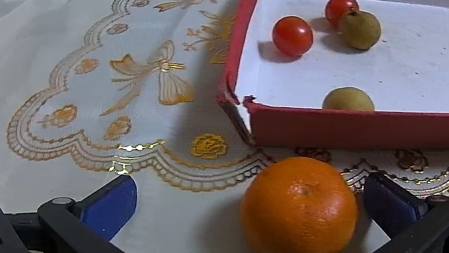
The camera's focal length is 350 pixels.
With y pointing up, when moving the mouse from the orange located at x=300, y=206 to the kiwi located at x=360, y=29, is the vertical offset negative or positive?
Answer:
positive
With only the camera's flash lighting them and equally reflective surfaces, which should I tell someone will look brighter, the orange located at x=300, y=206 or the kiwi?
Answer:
the orange
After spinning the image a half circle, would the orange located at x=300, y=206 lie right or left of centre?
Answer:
left
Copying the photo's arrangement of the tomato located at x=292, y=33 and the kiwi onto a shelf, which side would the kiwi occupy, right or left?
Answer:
right
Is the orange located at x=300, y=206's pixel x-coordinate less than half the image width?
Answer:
no
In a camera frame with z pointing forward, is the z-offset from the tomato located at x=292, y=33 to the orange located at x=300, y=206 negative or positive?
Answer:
negative
